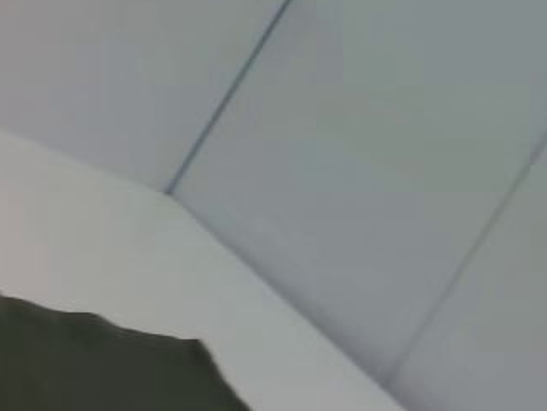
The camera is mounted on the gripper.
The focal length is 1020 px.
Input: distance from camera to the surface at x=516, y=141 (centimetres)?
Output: 102.8cm
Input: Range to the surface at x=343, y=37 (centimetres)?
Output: 117.9cm
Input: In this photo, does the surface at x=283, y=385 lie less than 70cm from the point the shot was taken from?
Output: No
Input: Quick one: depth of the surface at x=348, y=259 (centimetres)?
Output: 111.5cm
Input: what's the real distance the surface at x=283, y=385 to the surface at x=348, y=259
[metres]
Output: 0.302m
